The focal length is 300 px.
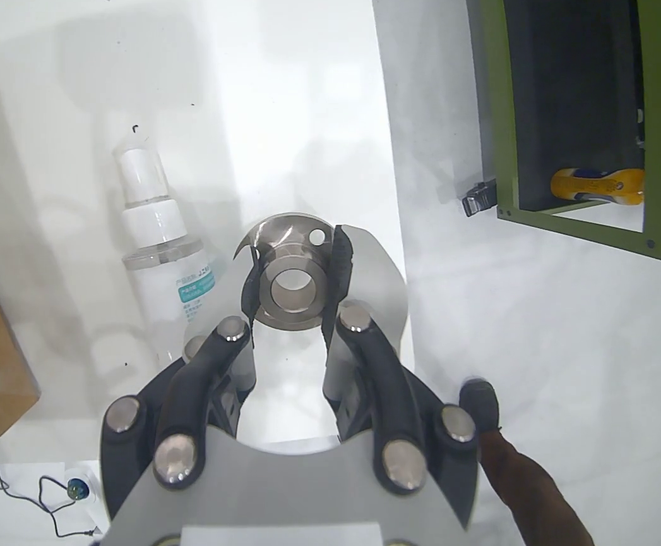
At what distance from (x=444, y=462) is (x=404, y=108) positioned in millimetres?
774

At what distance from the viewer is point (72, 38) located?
0.398 ft

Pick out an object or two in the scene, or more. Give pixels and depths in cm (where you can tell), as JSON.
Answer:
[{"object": "clear spray bottle", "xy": [162, 246]}, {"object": "green-framed rack", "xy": [573, 76], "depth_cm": 59.1}]

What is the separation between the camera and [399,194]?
761 millimetres

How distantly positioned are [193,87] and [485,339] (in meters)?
0.97

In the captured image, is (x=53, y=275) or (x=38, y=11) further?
(x=53, y=275)

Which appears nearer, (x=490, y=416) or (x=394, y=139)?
(x=394, y=139)

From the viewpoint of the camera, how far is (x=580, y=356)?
95.7cm

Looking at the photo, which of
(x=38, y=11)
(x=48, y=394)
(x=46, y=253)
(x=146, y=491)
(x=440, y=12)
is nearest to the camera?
(x=146, y=491)

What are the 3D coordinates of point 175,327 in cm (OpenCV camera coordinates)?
(-7.6, 2.7, 14.2)

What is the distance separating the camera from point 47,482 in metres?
1.00

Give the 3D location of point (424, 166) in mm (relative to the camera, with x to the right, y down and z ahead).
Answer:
(224, -258, 744)

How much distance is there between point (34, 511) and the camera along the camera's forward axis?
103.6 cm

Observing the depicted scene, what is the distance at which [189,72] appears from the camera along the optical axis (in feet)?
0.43

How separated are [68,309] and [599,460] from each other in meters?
1.59

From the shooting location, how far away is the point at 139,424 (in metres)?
0.07

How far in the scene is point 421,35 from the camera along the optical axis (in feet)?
2.14

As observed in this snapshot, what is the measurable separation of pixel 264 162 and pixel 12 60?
14.1 cm
